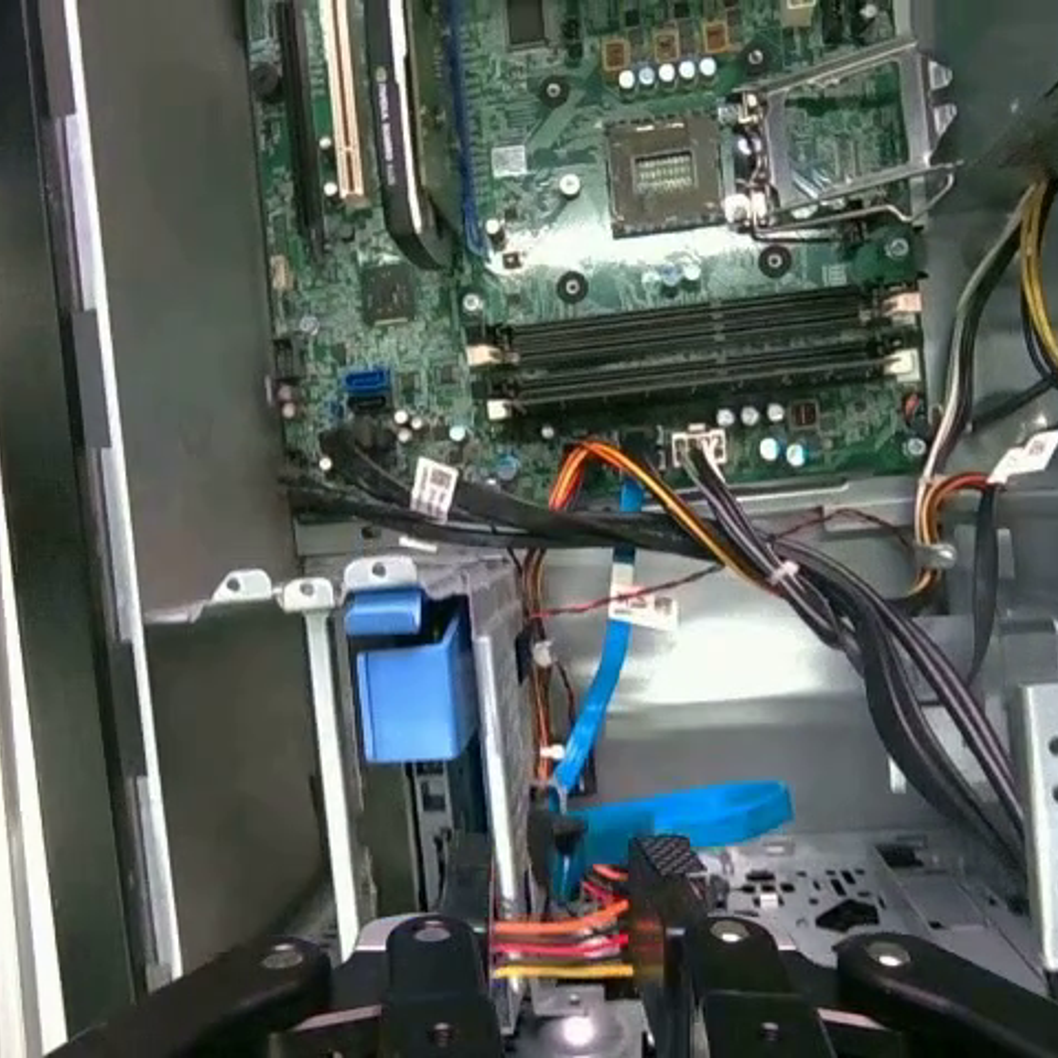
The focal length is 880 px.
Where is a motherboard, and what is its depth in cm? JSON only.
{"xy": [560, 221], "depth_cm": 33.2}
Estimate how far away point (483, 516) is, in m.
0.275
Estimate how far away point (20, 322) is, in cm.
19.5
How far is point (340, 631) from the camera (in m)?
0.213
